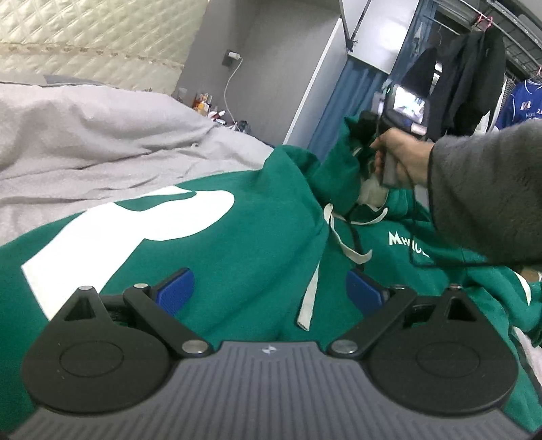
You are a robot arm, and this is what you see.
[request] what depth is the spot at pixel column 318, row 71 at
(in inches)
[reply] 41.9 inches
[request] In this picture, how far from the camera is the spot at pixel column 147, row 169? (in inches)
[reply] 13.9 inches
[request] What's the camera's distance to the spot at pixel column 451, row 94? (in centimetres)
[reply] 88.3 centimetres
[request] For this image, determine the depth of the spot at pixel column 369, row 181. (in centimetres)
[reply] 40.4 centimetres
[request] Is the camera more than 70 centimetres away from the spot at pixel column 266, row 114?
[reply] yes
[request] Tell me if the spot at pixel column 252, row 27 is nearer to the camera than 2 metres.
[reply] yes
